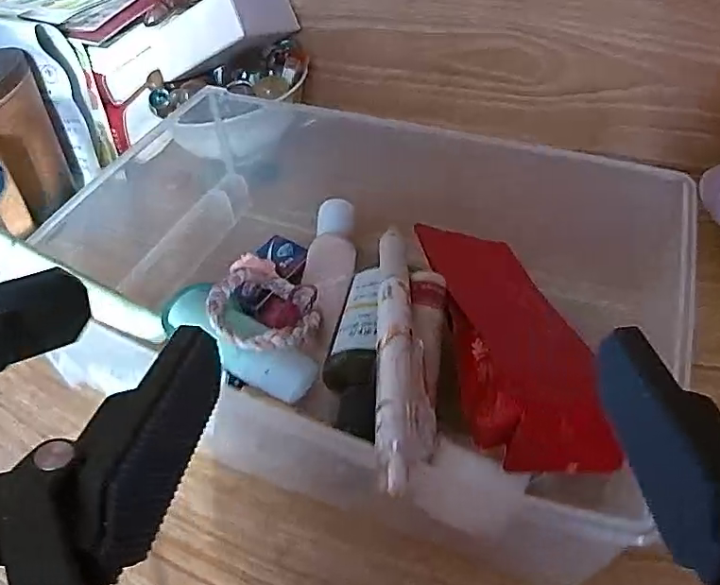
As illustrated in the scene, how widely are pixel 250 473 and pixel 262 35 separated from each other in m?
0.250

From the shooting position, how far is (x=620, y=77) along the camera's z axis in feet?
1.018

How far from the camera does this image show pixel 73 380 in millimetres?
269

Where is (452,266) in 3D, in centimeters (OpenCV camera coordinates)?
(3.8, -1.1, 24.2)

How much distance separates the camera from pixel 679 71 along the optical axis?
0.290 meters

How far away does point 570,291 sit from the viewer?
0.280m

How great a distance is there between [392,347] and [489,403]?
0.036 m

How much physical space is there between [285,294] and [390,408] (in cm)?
12.4

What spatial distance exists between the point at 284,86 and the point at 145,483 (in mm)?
302

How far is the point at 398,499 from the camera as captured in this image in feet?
0.583

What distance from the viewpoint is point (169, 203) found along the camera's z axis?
0.994ft

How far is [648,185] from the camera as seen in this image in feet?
0.744

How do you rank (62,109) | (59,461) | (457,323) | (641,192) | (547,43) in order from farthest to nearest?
(62,109)
(547,43)
(641,192)
(457,323)
(59,461)

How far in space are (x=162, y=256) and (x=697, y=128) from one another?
12.92 inches

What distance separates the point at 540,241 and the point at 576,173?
4.6 centimetres

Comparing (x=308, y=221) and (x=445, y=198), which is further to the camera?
(x=308, y=221)

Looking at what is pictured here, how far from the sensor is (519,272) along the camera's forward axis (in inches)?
10.31

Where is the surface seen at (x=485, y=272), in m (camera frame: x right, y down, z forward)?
(0.054, -0.008, 0.249)

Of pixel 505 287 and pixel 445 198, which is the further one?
pixel 445 198

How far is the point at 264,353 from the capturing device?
22.9 centimetres

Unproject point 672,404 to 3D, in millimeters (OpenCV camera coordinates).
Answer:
(49, 20, 84)

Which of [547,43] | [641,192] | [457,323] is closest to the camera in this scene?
[457,323]
